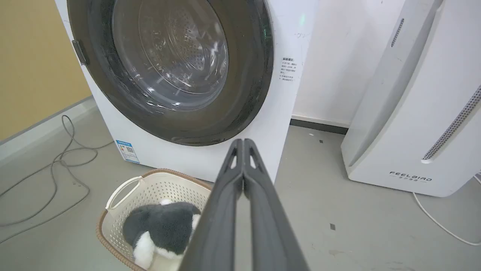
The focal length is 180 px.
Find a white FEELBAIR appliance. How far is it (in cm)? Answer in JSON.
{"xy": [411, 146], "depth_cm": 55.9}
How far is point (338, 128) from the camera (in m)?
0.968
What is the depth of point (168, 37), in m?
0.457
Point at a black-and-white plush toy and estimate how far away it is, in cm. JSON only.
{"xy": [159, 224], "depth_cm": 46.1}
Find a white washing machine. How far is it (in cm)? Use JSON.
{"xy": [192, 62], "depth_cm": 47.9}
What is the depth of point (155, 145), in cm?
63.3
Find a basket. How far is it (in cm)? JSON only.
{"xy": [164, 183], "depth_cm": 58.5}
